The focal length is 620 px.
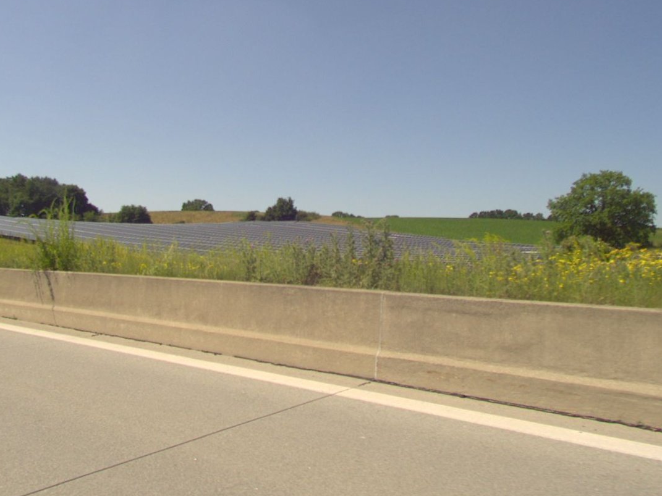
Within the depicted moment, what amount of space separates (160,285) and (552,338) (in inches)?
215

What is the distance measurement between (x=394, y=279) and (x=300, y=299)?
166cm

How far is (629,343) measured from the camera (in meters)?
5.26

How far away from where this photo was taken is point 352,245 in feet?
31.5

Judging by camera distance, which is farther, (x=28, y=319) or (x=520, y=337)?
(x=28, y=319)

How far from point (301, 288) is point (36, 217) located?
19.6ft

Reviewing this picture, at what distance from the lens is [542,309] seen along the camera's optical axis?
5643mm

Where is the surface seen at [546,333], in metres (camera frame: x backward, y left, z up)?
(-5.61, -1.86, -0.72)

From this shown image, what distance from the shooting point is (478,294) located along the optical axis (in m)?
6.52

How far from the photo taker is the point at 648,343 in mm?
5185

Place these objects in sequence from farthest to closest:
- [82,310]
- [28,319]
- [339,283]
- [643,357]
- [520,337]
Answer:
[28,319] → [82,310] → [339,283] → [520,337] → [643,357]

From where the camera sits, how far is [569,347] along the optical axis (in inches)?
215

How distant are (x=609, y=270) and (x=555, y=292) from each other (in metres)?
0.77

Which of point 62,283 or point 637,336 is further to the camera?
point 62,283

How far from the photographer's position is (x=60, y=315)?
10204 mm

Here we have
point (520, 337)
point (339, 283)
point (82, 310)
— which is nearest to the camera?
point (520, 337)

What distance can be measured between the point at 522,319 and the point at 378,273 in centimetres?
185

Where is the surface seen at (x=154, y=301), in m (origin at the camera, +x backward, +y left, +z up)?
(-8.85, 2.59, -0.76)

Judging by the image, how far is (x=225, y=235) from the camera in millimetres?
12684

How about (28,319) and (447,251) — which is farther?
(28,319)

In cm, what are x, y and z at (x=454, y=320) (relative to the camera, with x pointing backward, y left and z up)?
(-611, -117, -68)

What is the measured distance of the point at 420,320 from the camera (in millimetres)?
6320

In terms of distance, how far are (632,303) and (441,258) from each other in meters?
3.17
